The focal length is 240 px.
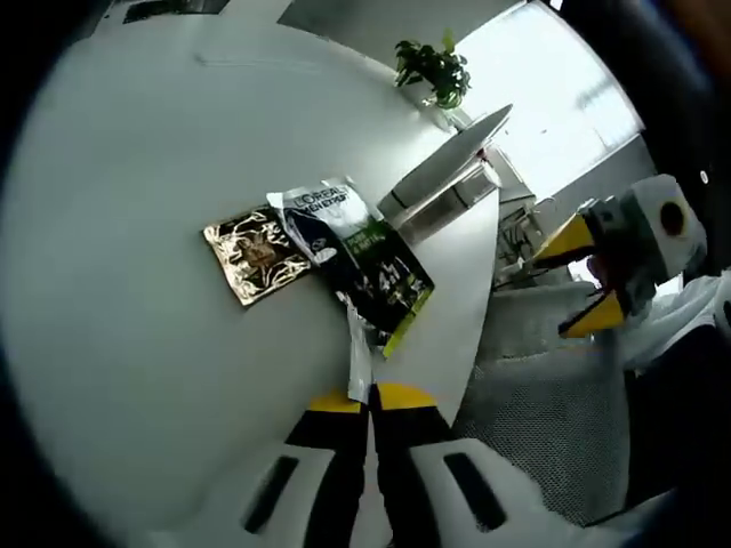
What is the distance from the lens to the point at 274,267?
0.510ft

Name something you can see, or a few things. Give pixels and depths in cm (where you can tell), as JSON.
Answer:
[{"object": "white tube", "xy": [443, 183], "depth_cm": 21.5}, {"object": "grey mesh chair", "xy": [537, 388]}, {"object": "white table", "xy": [137, 343]}, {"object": "gold sachet", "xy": [257, 254], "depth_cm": 15.1}, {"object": "thin white sachet", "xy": [358, 363]}, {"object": "potted plant", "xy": [434, 69]}]

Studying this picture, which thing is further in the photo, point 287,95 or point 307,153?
point 287,95

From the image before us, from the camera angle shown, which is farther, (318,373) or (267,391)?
(318,373)

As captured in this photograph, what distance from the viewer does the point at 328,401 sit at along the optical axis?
8.7cm

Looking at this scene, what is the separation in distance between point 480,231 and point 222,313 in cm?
49.8

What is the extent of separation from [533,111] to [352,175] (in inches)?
98.28

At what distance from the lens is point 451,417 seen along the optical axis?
199 millimetres

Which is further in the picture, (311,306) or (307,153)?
(307,153)

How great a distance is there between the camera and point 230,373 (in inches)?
4.35

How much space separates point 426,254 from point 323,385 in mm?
200

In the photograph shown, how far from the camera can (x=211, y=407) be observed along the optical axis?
0.311 feet

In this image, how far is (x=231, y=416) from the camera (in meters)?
0.10

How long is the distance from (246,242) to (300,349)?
0.08 meters

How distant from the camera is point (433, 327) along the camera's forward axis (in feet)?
0.77

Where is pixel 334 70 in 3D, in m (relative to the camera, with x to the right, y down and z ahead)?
(-0.092, -0.531, 0.456)

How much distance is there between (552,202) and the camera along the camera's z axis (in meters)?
1.82

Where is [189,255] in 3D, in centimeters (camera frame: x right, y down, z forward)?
(-11.3, -1.2, 12.0)
